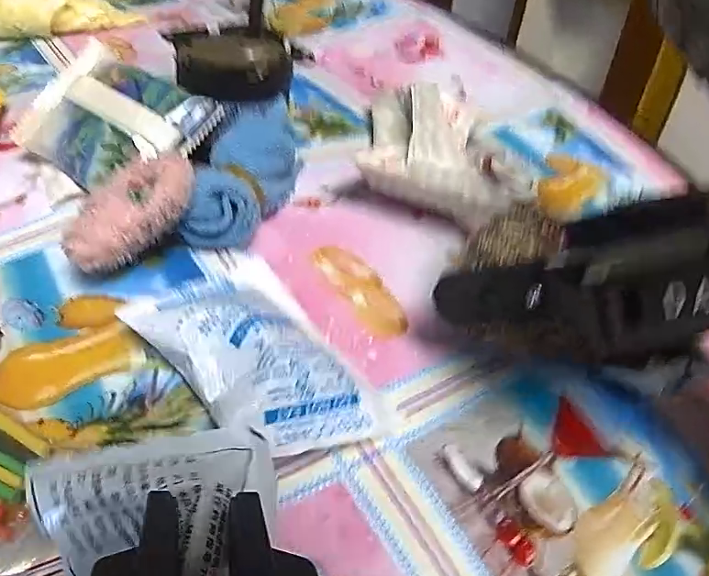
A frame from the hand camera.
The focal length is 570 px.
How far back from the printed white packet located at column 151, row 502 is point column 252, row 290 along the optical axis (mm)?
It's 115 millimetres deeper.
Point column 212, row 209 closer than point column 49, row 564? (yes/no)
no
I need the actual distance from the printed white packet located at column 151, row 502 to point column 212, row 209, not the on-screen one. Report lengths in mm.
Roughly 136 millimetres in a straight line.
How far from the camera would you say point column 661, row 205 is (mm)?
Its depth is about 199 millimetres.
What's the depth of point column 488, row 191 in this frame (mm)?
Roughly 252 millimetres.
Which sits further from the lens, point column 620, row 274 or point column 544, row 374?
Looks like point column 544, row 374.
